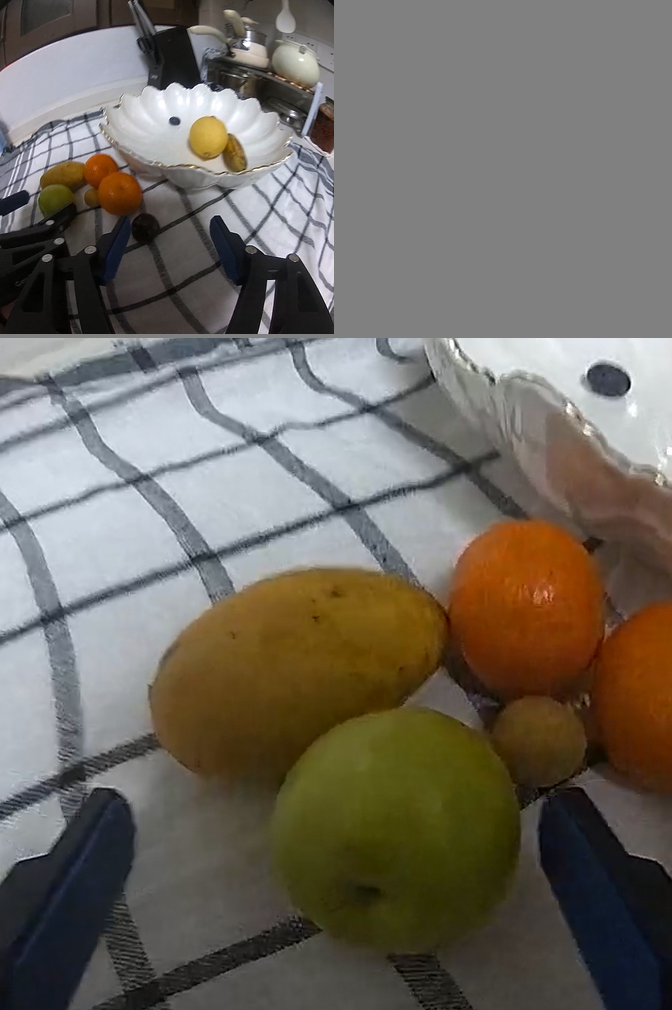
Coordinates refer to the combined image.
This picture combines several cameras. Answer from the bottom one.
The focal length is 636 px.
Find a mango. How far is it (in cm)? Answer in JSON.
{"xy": [294, 671], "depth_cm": 13.5}
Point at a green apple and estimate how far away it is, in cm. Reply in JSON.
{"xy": [397, 831], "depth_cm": 10.4}
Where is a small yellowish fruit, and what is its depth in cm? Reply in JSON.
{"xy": [539, 738], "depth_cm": 14.1}
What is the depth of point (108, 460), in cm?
25.3
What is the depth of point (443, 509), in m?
0.22
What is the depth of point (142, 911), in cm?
13.2
